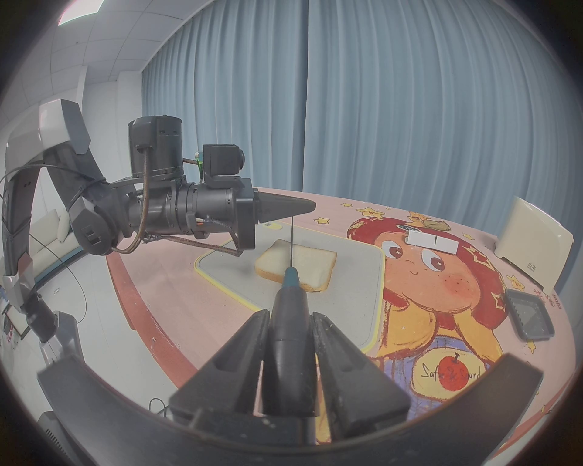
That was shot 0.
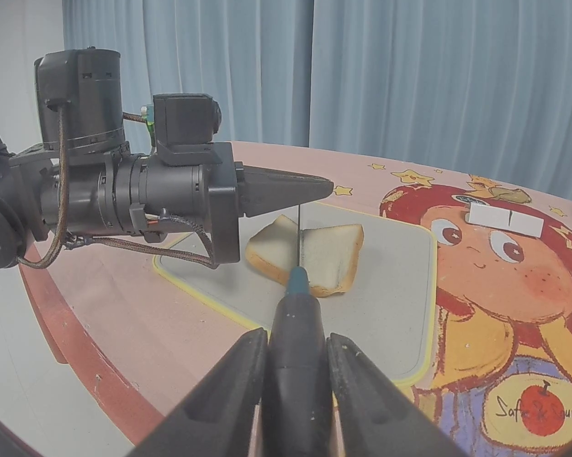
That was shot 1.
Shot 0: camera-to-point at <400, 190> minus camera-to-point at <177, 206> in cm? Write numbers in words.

sixty-eight centimetres

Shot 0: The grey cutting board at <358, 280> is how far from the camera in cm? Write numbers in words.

nineteen centimetres

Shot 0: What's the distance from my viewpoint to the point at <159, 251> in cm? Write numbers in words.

twenty-four centimetres

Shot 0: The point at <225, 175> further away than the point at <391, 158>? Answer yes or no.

no

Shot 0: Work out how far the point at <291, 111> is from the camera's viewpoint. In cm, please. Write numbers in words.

eighty-five centimetres

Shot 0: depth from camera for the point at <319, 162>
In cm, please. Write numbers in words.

ninety-five centimetres

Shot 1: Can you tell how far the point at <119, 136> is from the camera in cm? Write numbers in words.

thirteen centimetres

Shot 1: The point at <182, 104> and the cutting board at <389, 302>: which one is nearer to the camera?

the point at <182, 104>

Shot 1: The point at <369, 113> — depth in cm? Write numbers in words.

eighty-eight centimetres

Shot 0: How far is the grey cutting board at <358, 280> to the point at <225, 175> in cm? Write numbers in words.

twenty centimetres

